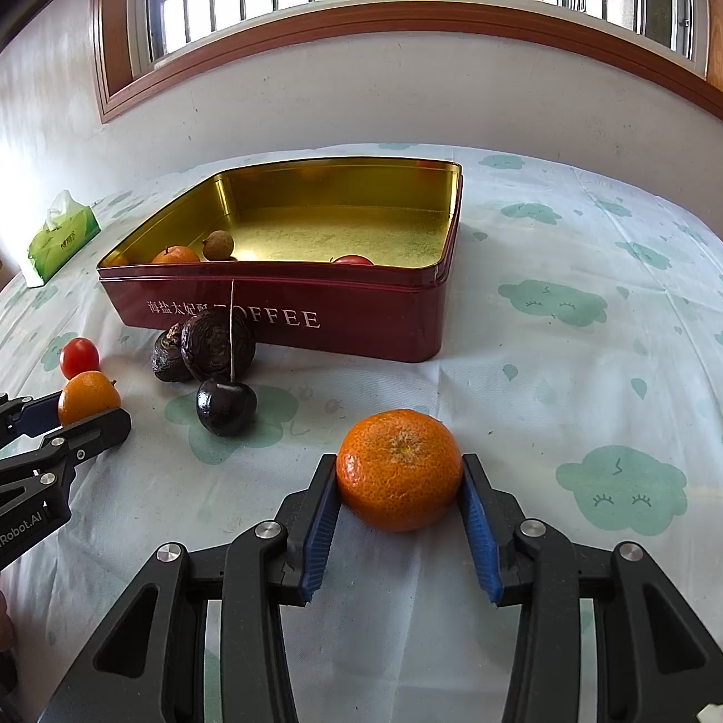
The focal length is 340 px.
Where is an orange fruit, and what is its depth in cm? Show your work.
Location: (399, 465)
Edge pixels: (336, 470), (461, 470)
Size in pixels = 461 − 336 = 125 px
Actual size ≈ 3.9 cm
Depth = focal length × actual size ÷ size in pixels = 340 × 3.9 ÷ 125 = 10.6 cm
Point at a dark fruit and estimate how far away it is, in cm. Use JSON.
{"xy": [226, 405], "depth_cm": 12.6}
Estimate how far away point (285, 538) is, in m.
0.07
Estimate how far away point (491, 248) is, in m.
0.23
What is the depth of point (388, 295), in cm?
13.6
